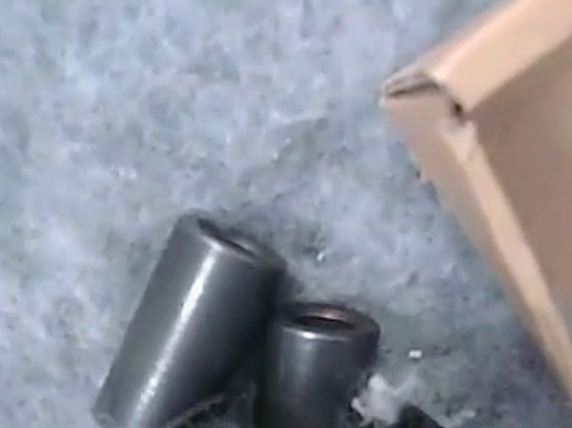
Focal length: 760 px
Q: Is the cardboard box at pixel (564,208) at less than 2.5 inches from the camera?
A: no
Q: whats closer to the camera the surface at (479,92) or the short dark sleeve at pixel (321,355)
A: the surface at (479,92)
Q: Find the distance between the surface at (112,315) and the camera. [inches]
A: 4.7 inches
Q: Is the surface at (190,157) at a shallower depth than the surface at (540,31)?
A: no
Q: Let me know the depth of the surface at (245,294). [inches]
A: 4.2 inches
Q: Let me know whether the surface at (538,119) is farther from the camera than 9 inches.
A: no
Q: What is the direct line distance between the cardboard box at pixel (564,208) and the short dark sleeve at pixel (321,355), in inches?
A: 1.7 inches
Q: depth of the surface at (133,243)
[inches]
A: 4.7 inches
